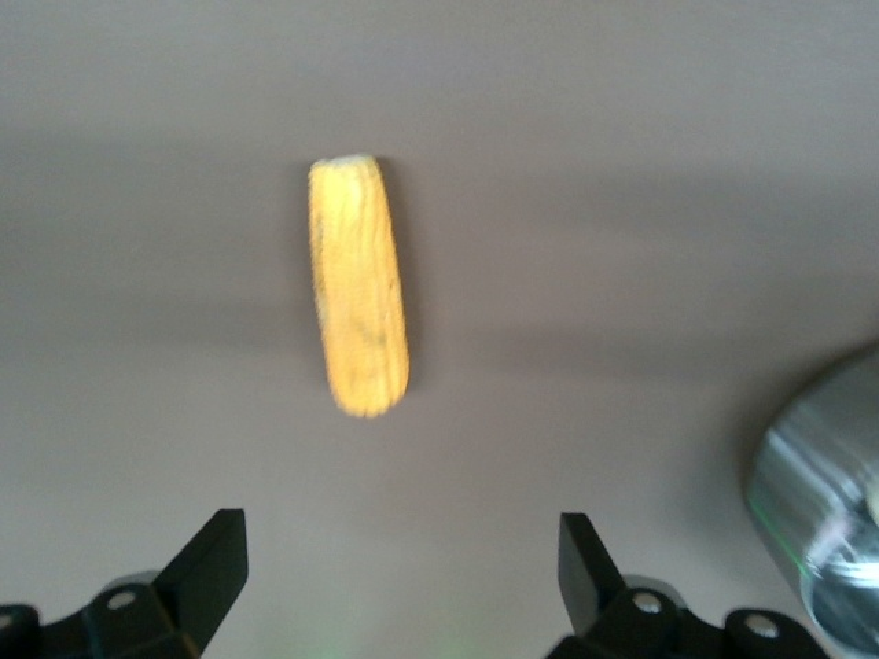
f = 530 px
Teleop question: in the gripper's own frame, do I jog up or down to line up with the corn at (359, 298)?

Up.

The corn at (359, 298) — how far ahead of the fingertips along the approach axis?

13.9 centimeters.

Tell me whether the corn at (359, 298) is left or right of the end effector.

Left.

